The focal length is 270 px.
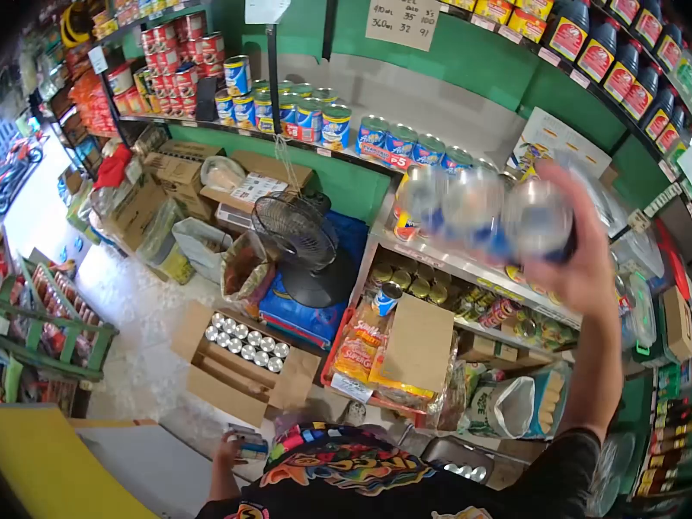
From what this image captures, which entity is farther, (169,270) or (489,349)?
(169,270)

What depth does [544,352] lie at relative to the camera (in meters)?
0.876

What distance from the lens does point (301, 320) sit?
119.6 centimetres

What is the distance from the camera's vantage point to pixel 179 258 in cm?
133.1

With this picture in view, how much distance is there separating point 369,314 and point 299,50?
0.944 metres

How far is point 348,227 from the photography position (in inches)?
46.80

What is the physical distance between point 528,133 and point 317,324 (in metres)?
1.113

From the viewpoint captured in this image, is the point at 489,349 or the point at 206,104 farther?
the point at 489,349

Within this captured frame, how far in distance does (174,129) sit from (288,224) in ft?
4.446

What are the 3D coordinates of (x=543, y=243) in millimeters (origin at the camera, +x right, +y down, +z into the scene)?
(178, -16, 190)

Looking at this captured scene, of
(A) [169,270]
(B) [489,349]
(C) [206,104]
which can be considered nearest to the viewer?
(C) [206,104]

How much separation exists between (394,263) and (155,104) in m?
1.157

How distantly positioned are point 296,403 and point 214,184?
3.591 ft

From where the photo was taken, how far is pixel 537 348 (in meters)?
0.877

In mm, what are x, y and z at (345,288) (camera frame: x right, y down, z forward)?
(-3, 130, 1196)

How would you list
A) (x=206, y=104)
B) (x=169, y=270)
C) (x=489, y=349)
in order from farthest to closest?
(x=169, y=270), (x=489, y=349), (x=206, y=104)

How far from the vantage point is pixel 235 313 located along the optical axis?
57.74 inches

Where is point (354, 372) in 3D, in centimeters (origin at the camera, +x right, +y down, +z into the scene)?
(2.3, 34.6, 76.3)

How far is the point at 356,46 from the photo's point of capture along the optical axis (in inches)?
24.10

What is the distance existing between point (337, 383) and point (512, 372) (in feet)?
2.903

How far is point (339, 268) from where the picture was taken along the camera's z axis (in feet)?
3.974

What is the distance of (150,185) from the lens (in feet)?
3.788
